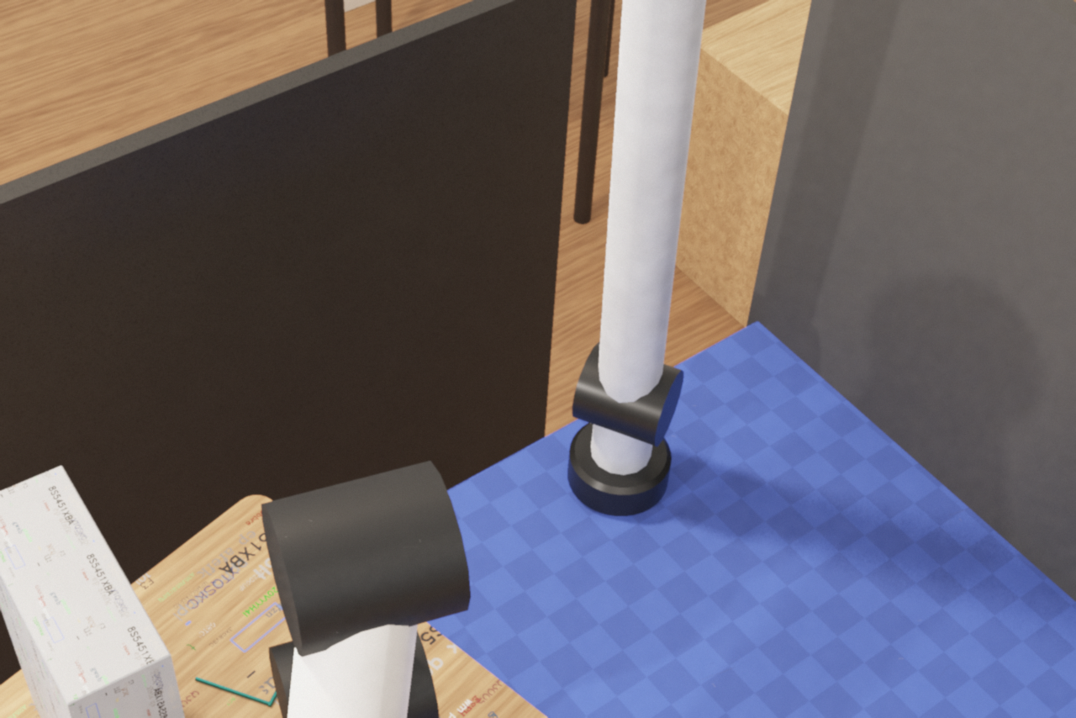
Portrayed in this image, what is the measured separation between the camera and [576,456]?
1263mm

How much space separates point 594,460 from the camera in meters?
1.260

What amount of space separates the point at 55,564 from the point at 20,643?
102mm

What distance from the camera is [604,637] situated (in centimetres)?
119.2

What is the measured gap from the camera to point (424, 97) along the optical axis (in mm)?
1432

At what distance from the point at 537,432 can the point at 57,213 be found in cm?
77.9

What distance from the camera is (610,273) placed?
1.097 metres

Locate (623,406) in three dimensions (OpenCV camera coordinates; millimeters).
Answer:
(63, 35, 1190)

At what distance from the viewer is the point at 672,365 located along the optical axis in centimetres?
236.4

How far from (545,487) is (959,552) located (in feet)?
1.069

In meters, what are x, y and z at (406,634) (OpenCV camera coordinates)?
(-0.065, 0.137, 0.806)

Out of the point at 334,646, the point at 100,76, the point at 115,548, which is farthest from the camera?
the point at 100,76

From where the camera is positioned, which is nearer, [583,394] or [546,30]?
[583,394]

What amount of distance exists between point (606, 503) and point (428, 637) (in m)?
0.176

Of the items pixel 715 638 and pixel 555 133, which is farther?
pixel 555 133

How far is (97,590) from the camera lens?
92.9cm

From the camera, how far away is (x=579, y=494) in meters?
1.268
